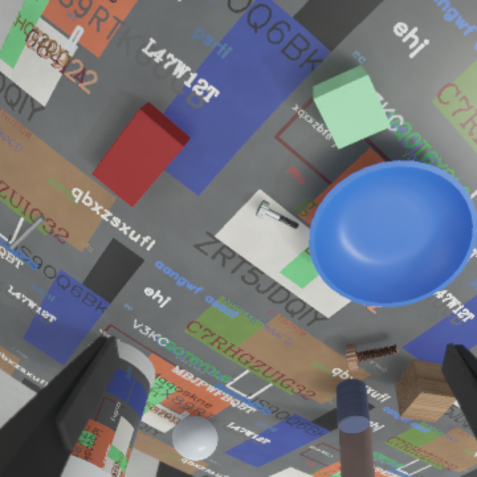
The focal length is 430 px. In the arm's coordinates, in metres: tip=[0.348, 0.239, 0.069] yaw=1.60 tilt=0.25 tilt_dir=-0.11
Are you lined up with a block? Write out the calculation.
Block: at (141, 154)
Where the gripper would land: (295, 152)
Error right in the picture ≈ -0.078 m
Error up in the picture ≈ 0.002 m
Picture right, in the arm's axes = (cos(yaw), sin(yaw)) = (cos(1.60), sin(1.60)) = (-0.029, 1.000)
Picture up, in the arm's axes = (-sin(yaw), cos(yaw)) = (-1.000, -0.029)
Move = error right · picture right + error up · picture up = -0.078 · (-0.029, 1.000) + 0.002 · (-1.000, -0.029) = (0.000, -0.078) m
Target = tip + move = (0.348, 0.239) + (0.000, -0.078) = (0.348, 0.161) m
Distance to move = √(0.000² + (-0.078)²) = 0.078 m
Lined up (within 0.02 m)? 0.078 ≥ 0.02, so no
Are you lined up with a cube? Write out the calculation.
Cube: at (350, 106)
Where the gripper would land: (295, 152)
Error right in the picture ≈ 0.024 m
Error up in the picture ≈ 0.032 m
Picture right, in the arm's axes = (cos(yaw), sin(yaw)) = (cos(1.60), sin(1.60)) = (-0.029, 1.000)
Picture up, in the arm's axes = (-sin(yaw), cos(yaw)) = (-1.000, -0.029)
Move = error right · picture right + error up · picture up = 0.024 · (-0.029, 1.000) + 0.032 · (-1.000, -0.029) = (-0.033, 0.023) m
Target = tip + move = (0.348, 0.239) + (-0.033, 0.023) = (0.315, 0.262) m
Distance to move = √((-0.033)² + 0.023²) = 0.040 m
Lined up (within 0.02 m)? 0.040 ≥ 0.02, so no
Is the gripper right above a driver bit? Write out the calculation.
Driver bit: at (28, 231)
Where the gripper would land: (295, 152)
Error right in the picture ≈ -0.175 m
Error up in the picture ≈ -0.055 m
Picture right, in the arm's axes = (cos(yaw), sin(yaw)) = (cos(1.60), sin(1.60)) = (-0.029, 1.000)
Picture up, in the arm's axes = (-sin(yaw), cos(yaw)) = (-1.000, -0.029)
Move = error right · picture right + error up · picture up = -0.175 · (-0.029, 1.000) + (-0.055) · (-1.000, -0.029) = (0.060, -0.173) m
Target = tip + move = (0.348, 0.239) + (0.060, -0.173) = (0.408, 0.066) m
Distance to move = √(0.060² + (-0.173)²) = 0.183 m
Lined up (within 0.02 m)? 0.183 ≥ 0.02, so no
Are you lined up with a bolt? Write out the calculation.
Bolt: at (274, 215)
Where the gripper would land: (295, 152)
Error right in the picture ≈ -0.009 m
Error up in the picture ≈ -0.035 m
Picture right, in the arm's axes = (cos(yaw), sin(yaw)) = (cos(1.60), sin(1.60)) = (-0.029, 1.000)
Picture up, in the arm's axes = (-sin(yaw), cos(yaw)) = (-1.000, -0.029)
Move = error right · picture right + error up · picture up = -0.009 · (-0.029, 1.000) + (-0.035) · (-1.000, -0.029) = (0.035, -0.008) m
Target = tip + move = (0.348, 0.239) + (0.035, -0.008) = (0.383, 0.231) m
Distance to move = √(0.035² + (-0.008)²) = 0.036 m
Lined up (within 0.02 m)? 0.036 ≥ 0.02, so no
